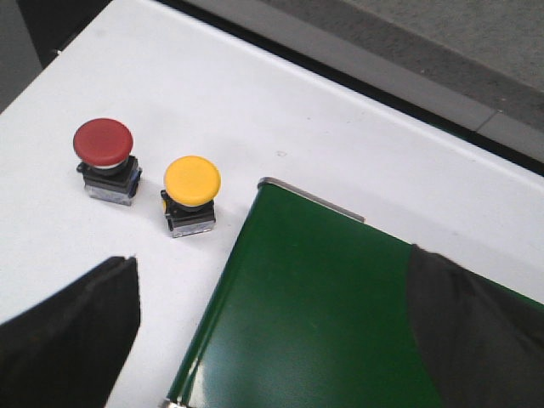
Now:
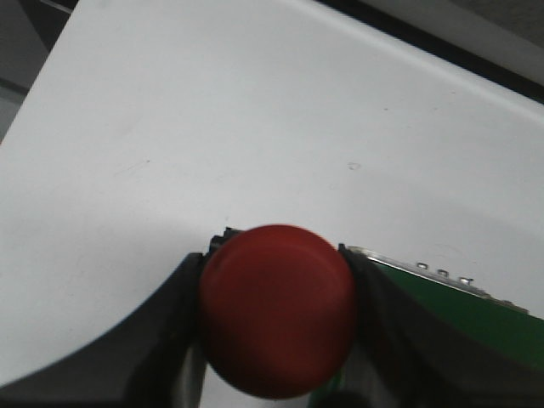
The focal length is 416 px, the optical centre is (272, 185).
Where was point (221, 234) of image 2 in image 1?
hidden
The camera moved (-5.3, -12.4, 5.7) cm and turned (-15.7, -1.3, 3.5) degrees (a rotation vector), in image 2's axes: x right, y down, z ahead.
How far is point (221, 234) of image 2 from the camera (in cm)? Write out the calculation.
Match in image 1: hidden, so can't triangulate
Depth by eye ≈ 29.2 cm
